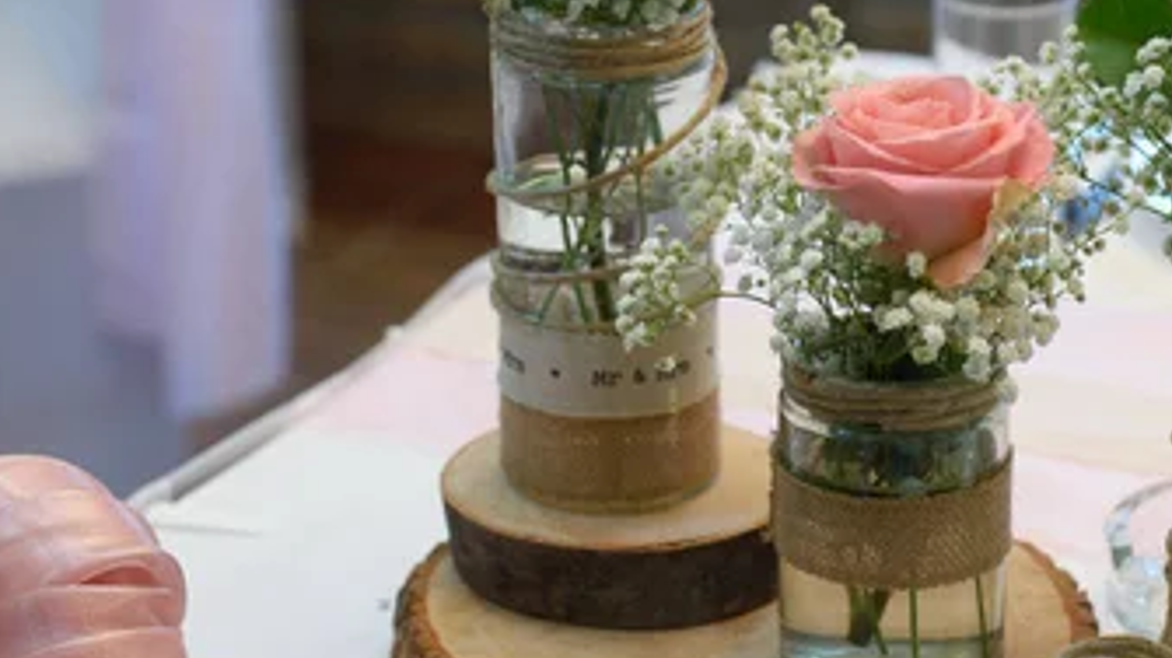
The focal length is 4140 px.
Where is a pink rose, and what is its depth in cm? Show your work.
Position in the image: (928, 166)
Opposite edges: (792, 148), (1044, 180)
Apparent size = √((1044 − 792)² + (180 − 148)²) = 254 px
Actual size ≈ 7.1 cm
Depth = focal length × actual size / apparent size = 4140 × 7.1 / 254 = 115.7 cm
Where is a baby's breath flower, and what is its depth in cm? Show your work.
Position in the image: (851, 257)
Opposite edges: (683, 180), (1079, 295)
Apparent size = √((1079 − 683)² + (295 − 180)²) = 412 px
Actual size ≈ 11.8 cm
Depth = focal length × actual size / apparent size = 4140 × 11.8 / 412 = 118.6 cm
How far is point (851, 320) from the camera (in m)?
1.189
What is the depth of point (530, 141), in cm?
129.9
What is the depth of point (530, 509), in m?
1.309
